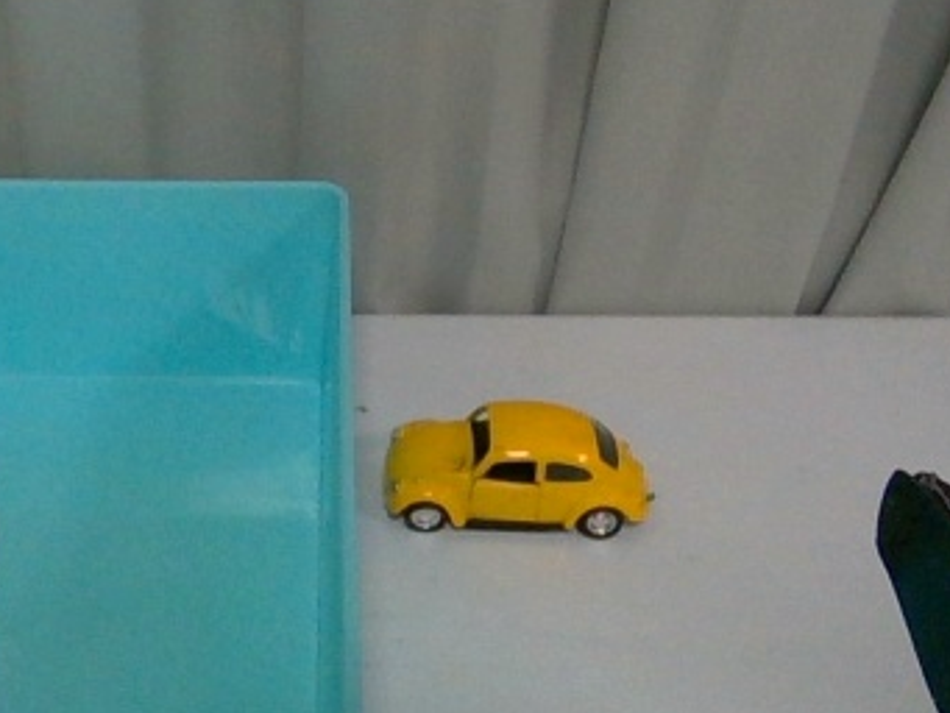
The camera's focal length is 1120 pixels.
Prompt: Tell me how much farther the gripper must advance to line up with the toy at (516, 466).
[A] 25 cm
[B] 42 cm
[C] 15 cm
[D] 70 cm
Response: A

Prompt: State the lateral offset of the toy at (516, 466) with respect to the gripper tips.
[A] 7 cm to the left
[B] 7 cm to the right
Response: B

